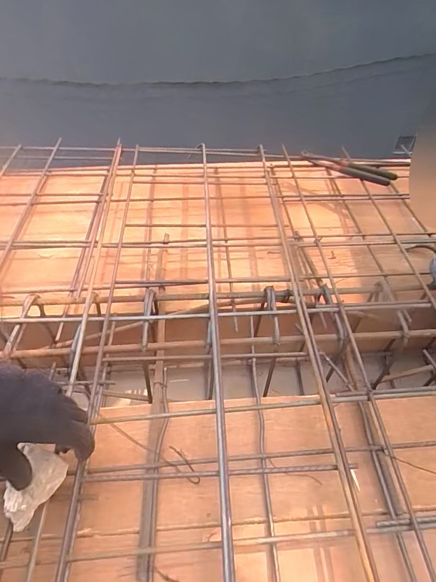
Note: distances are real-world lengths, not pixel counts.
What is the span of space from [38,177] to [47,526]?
31.78 inches

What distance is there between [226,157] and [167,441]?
2.425 feet

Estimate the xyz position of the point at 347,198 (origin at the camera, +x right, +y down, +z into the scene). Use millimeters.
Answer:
(335, -237, 888)

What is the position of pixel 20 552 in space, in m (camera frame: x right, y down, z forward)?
(-0.223, 0.296, 0.391)

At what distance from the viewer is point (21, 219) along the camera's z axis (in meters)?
0.869

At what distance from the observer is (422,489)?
1.410 ft

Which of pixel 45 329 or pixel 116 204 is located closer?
pixel 45 329

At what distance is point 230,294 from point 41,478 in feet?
1.229

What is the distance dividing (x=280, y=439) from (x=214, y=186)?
593 mm

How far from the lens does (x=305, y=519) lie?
408 millimetres

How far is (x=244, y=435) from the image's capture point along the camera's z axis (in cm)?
48.3

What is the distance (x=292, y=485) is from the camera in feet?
1.427

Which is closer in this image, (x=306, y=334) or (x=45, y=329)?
(x=306, y=334)

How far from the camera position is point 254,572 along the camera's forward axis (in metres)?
0.376

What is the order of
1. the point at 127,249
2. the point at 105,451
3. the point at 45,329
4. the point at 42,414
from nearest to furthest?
1. the point at 42,414
2. the point at 105,451
3. the point at 45,329
4. the point at 127,249

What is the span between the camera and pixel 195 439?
478 millimetres

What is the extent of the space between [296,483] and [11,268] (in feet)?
2.254

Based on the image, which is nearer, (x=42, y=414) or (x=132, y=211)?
(x=42, y=414)

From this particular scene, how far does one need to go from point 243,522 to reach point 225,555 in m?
0.070

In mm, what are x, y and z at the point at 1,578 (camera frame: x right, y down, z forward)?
(-228, 304, 365)

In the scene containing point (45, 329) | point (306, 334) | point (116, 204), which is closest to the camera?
point (306, 334)

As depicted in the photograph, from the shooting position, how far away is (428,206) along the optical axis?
98.6cm

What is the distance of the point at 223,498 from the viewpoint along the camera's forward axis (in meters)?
0.372
